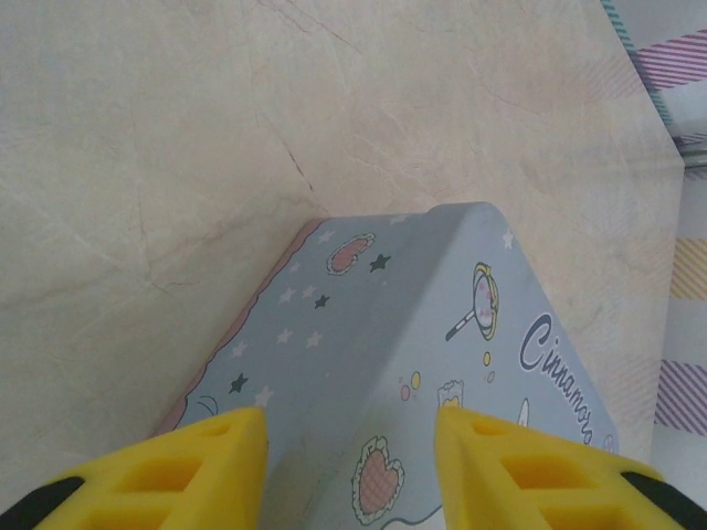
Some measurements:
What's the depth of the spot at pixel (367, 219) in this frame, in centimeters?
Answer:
The depth is 14.9 centimeters.
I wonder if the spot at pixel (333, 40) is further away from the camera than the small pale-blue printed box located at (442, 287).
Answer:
yep
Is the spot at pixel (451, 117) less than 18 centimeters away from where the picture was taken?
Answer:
nope
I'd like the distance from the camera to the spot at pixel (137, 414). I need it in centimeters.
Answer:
Its depth is about 13.2 centimeters.
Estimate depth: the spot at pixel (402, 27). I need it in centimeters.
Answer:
Close to 20.3 centimeters.
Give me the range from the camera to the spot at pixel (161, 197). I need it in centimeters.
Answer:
Somewhere near 13.4 centimeters.
